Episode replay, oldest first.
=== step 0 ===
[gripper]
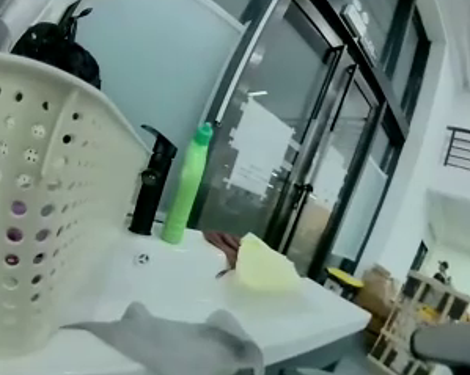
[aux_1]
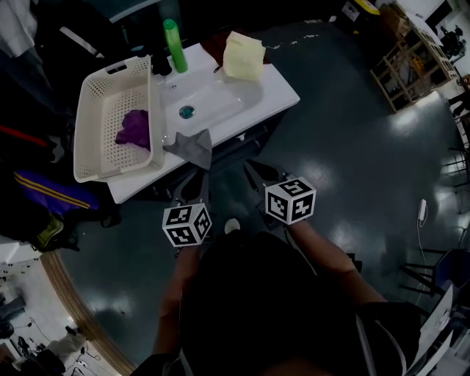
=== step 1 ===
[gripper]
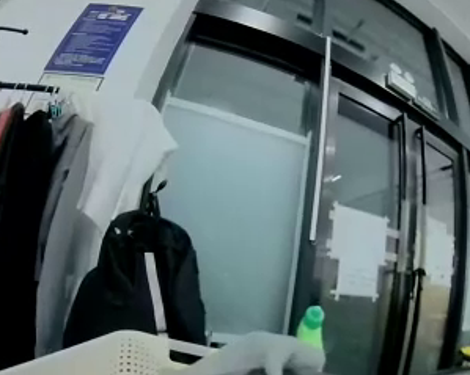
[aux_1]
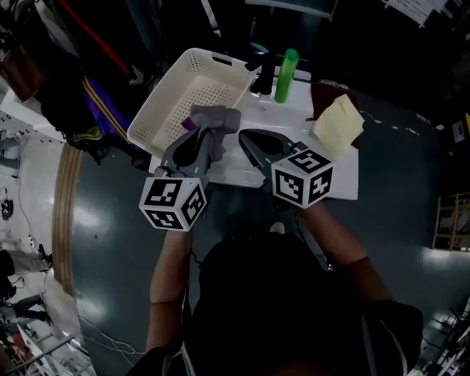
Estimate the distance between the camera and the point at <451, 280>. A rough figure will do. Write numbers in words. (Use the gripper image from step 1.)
One hundred forty-six centimetres
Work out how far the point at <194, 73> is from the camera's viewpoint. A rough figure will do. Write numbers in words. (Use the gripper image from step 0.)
One hundred thirty-two centimetres
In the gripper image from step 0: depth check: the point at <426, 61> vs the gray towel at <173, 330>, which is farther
The point at <426, 61>
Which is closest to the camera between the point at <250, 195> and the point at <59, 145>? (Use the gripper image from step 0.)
The point at <59, 145>
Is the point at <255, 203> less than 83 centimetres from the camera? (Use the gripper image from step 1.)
No
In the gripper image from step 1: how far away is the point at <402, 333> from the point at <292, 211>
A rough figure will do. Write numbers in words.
One hundred twenty centimetres
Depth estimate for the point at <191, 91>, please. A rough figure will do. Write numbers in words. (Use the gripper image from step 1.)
One hundred forty-five centimetres
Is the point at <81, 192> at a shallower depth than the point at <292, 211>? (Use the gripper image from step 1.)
Yes
